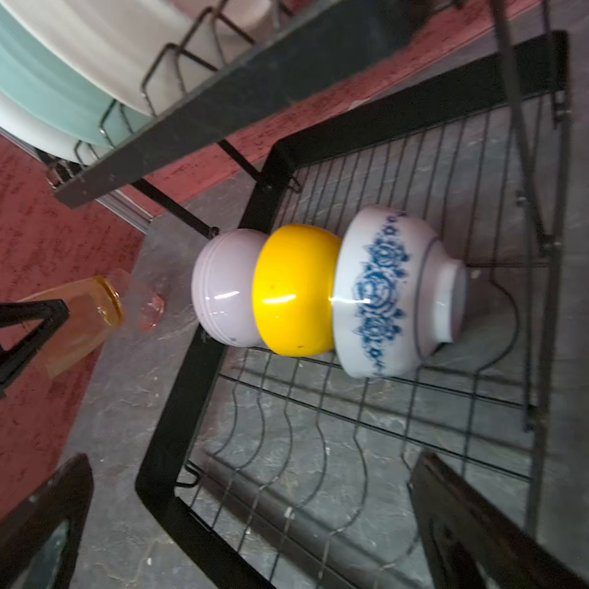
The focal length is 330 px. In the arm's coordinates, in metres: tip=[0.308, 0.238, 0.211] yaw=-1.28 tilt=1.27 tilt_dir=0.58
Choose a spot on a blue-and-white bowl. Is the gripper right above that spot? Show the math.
Blue-and-white bowl: at (401, 285)
Going straight down, the gripper lands at: (454, 527)
Error right in the picture ≈ 0.040 m (as if seen from straight overhead; perspective puts the point's pixel left of the landing spot)
Error up in the picture ≈ 0.098 m
Picture right, in the arm's axes = (cos(yaw), sin(yaw)) = (cos(-1.28), sin(-1.28)) = (0.287, -0.958)
Picture up, in the arm's axes = (-sin(yaw), cos(yaw)) = (0.958, 0.287)
Move = error right × picture right + error up × picture up = 0.040 × (0.287, -0.958) + 0.098 × (0.958, 0.287) = (0.105, -0.010) m
New position = tip + move = (0.308, 0.238) + (0.105, -0.010) = (0.413, 0.228) m
Distance to move = √(0.105² + (-0.010)²) = 0.105 m
Lined up (within 0.02 m)? 0.105 ≥ 0.02, so no
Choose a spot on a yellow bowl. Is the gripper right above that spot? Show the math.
Yellow bowl: at (293, 281)
Going straight down, the gripper lands at: (454, 527)
Error right in the picture ≈ -0.028 m
Error up in the picture ≈ 0.137 m
Picture right, in the arm's axes = (cos(yaw), sin(yaw)) = (cos(-1.28), sin(-1.28)) = (0.287, -0.958)
Picture up, in the arm's axes = (-sin(yaw), cos(yaw)) = (0.958, 0.287)
Move = error right × picture right + error up × picture up = -0.028 × (0.287, -0.958) + 0.137 × (0.958, 0.287) = (0.123, 0.066) m
New position = tip + move = (0.308, 0.238) + (0.123, 0.066) = (0.431, 0.304) m
Distance to move = √(0.123² + 0.066²) = 0.140 m
Lined up (within 0.02 m)? 0.140 ≥ 0.02, so no
